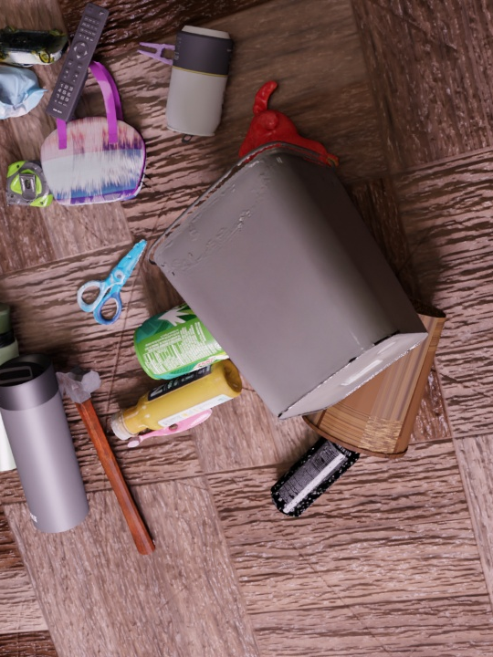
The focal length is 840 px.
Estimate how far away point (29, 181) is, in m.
1.054
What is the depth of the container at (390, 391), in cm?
97.4
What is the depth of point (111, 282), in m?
1.087
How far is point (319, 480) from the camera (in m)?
1.046
